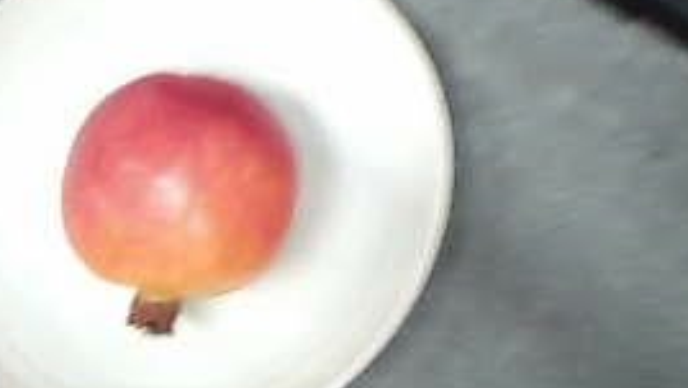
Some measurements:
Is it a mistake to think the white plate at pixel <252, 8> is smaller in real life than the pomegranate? Yes.
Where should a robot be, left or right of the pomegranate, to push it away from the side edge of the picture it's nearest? Left.
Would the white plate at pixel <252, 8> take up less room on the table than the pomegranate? No.
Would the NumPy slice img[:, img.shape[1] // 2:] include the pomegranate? No.
